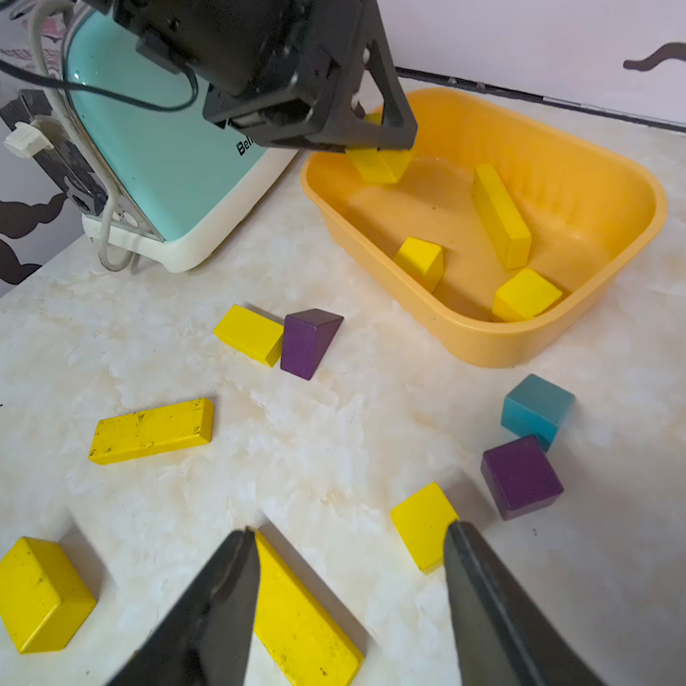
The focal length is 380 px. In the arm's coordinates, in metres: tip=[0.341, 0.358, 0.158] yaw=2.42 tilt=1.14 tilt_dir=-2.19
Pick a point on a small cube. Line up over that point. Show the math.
Small cube: at (423, 525)
Spot straight below the gripper: (411, 606)
Offset right in the picture ~ 0.011 m
Offset up in the picture ~ 0.030 m
Picture right, in the arm's axes = (cos(yaw), sin(yaw)) = (cos(2.42), sin(2.42)) = (-0.751, 0.661)
Picture up, in the arm's axes = (-sin(yaw), cos(yaw)) = (-0.661, -0.751)
Move = offset right * picture right + offset up * picture up = 0.011 * (-0.751, 0.661) + 0.030 * (-0.661, -0.751) = (-0.028, -0.015) m
New position = tip + move = (0.341, 0.358) + (-0.028, -0.015) = (0.313, 0.343) m
Length of the move = sqrt((-0.028)**2 + (-0.015)**2) = 0.032 m
Lined up already (within 0.02 m)? 0.032 >= 0.02, so no
